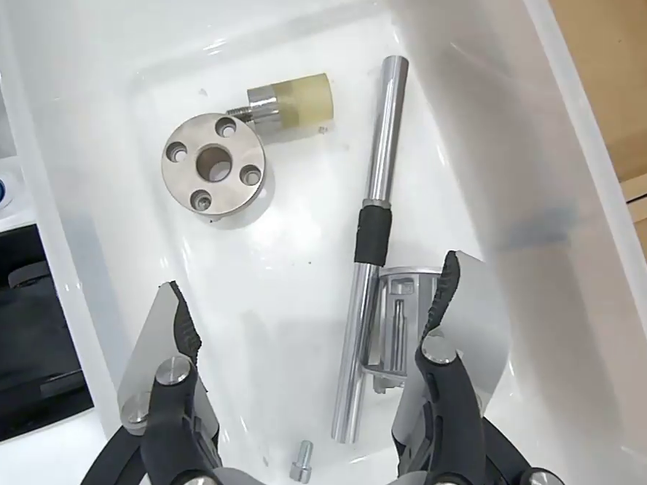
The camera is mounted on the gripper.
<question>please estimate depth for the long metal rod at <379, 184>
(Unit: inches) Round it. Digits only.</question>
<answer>8</answer>
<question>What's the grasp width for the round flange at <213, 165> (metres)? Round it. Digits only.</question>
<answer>0.06</answer>
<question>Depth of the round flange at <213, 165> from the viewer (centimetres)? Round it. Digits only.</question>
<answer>20</answer>
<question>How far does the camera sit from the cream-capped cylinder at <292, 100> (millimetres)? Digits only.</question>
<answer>194</answer>
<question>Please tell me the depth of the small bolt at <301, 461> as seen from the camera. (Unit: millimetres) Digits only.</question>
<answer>207</answer>
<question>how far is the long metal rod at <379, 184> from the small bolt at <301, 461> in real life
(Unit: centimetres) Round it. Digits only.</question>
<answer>17</answer>
